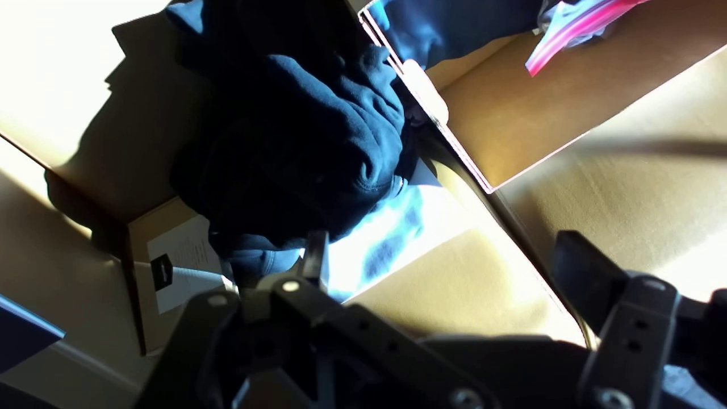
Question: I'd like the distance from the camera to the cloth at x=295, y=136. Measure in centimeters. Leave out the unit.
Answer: 45.7

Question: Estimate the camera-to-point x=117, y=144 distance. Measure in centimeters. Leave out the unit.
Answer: 63.5

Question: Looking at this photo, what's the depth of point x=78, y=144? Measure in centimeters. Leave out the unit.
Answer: 62.4

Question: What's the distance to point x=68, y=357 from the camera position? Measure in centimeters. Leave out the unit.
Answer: 54.7

